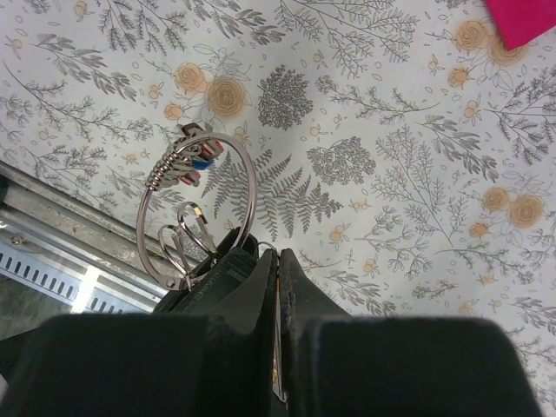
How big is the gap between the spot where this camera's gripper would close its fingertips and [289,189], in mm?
234

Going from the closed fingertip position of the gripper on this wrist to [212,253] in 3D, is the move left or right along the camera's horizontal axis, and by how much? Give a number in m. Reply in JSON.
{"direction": "left", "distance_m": 0.032}

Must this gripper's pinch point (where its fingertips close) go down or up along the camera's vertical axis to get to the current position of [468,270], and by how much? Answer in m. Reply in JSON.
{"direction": "down", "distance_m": 0.052}

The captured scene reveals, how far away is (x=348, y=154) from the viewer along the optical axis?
1.206 ft

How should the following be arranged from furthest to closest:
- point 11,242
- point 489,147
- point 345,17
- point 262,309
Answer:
point 11,242 → point 489,147 → point 345,17 → point 262,309

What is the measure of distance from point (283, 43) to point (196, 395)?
0.357 m

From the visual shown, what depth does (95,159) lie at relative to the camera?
369 mm

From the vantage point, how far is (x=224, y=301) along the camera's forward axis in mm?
86

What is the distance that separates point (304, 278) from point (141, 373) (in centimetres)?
7.9

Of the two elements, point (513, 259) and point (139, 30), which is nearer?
point (139, 30)

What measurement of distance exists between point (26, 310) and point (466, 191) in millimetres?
552

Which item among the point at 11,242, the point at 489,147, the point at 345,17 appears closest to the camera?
the point at 345,17

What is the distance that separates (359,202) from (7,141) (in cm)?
39.0

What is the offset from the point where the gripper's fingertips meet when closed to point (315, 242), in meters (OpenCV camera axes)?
(0.041, 0.017, 0.248)

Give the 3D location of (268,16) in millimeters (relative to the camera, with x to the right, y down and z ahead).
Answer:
(-13, -190, 329)

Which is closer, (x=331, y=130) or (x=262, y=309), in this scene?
(x=262, y=309)

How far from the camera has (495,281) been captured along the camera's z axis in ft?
1.357

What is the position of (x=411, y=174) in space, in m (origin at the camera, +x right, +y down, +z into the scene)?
(0.144, -0.042, 0.374)

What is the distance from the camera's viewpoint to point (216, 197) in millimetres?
382

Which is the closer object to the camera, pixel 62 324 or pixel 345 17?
pixel 62 324

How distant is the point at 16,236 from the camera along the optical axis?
39.3 centimetres

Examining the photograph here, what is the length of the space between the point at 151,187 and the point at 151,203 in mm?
206

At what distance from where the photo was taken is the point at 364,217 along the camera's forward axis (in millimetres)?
389

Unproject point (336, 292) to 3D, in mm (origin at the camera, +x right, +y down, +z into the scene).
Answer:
(68, 98, 417)

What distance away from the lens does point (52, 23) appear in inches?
13.00

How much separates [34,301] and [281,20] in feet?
1.440

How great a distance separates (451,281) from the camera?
0.413m
